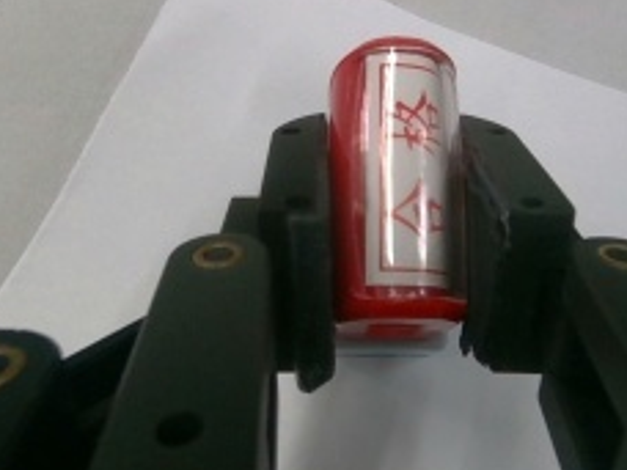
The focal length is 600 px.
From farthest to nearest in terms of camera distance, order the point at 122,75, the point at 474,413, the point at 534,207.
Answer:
the point at 122,75, the point at 474,413, the point at 534,207

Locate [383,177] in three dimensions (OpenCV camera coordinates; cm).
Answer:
(1.2, -0.9, 9.7)

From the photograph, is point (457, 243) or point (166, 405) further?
point (457, 243)

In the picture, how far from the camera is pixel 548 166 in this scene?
128mm

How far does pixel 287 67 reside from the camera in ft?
0.442

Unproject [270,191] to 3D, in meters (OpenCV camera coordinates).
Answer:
(-0.006, -0.007, 0.090)

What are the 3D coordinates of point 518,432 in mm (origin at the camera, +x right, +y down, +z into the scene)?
(40, 39, 115)

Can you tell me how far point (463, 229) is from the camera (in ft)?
0.323

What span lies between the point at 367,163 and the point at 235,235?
0.090ft

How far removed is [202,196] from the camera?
5.06 inches

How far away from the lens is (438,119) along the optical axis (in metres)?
0.100

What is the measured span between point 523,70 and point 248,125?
64 millimetres

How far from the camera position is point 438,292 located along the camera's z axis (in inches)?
3.68

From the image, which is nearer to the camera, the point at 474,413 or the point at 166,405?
the point at 166,405

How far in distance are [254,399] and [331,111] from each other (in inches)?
2.54

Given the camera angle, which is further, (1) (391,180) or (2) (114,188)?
(2) (114,188)

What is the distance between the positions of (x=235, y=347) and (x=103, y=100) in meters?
0.095

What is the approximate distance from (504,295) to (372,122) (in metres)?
0.036

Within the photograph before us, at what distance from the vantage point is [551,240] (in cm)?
8.1

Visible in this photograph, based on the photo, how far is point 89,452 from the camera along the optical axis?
0.068 meters

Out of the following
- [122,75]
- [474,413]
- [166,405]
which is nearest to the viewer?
[166,405]

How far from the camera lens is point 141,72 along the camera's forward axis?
13.5 centimetres

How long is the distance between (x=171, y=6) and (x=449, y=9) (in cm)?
6.5
